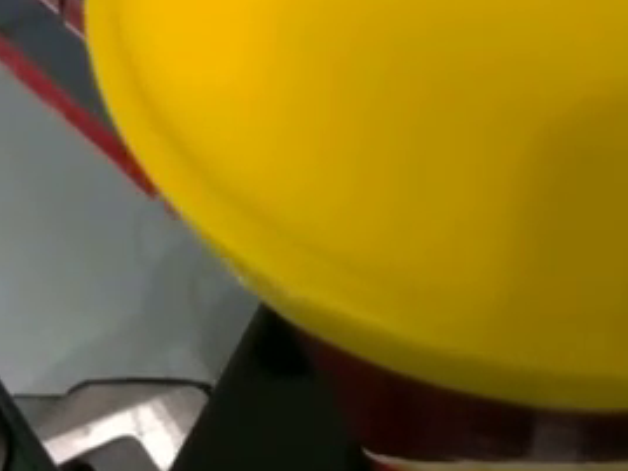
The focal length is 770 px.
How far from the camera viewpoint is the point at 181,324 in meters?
1.151

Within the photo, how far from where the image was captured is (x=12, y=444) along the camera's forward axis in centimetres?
38.5

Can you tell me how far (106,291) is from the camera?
119.8 cm

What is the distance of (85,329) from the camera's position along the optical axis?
3.914 ft

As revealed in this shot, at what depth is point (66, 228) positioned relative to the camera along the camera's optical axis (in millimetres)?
1245

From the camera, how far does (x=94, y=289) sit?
3.952 feet

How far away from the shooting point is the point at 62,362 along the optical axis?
3.897 ft

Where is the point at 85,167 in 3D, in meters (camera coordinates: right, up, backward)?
(-0.343, 0.108, -1.266)

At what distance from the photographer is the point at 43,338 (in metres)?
1.205

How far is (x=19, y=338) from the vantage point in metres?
1.214
